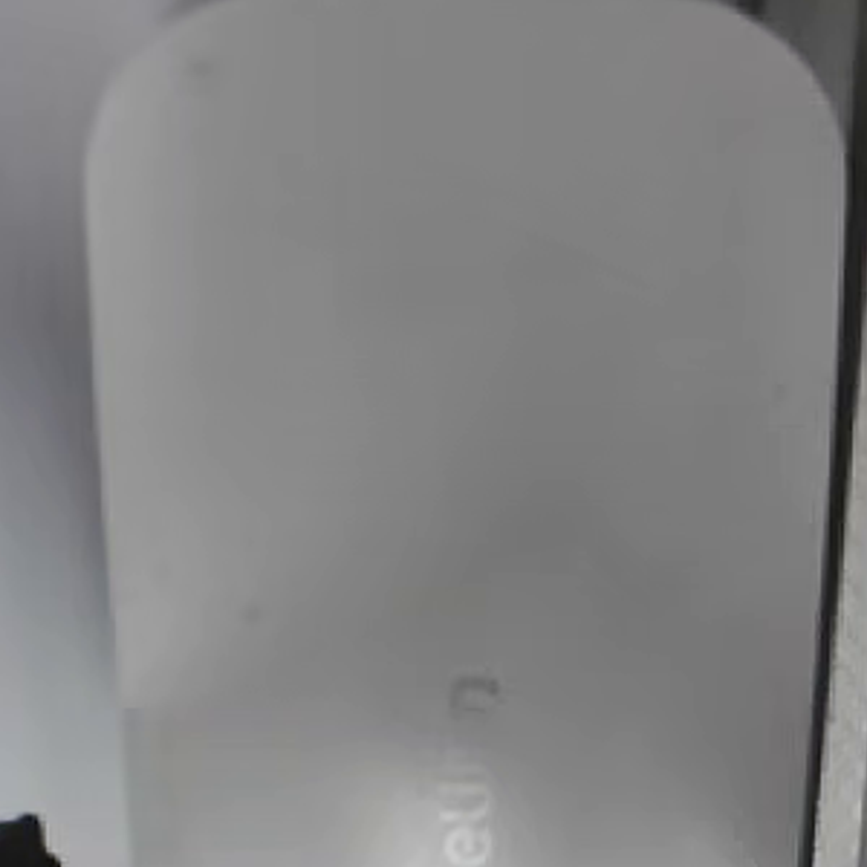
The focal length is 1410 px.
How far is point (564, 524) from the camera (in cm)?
12.5
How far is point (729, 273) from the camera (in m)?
0.122
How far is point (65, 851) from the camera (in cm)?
17.7
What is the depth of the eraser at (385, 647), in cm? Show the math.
Actual size ≈ 6.4 cm
Opposite edges: (117, 647), (816, 647)
Size in pixels = 816 - 117 = 699 px
Depth = focal length × actual size / size in pixels = 1410 × 6.4 / 699 = 12.9 cm
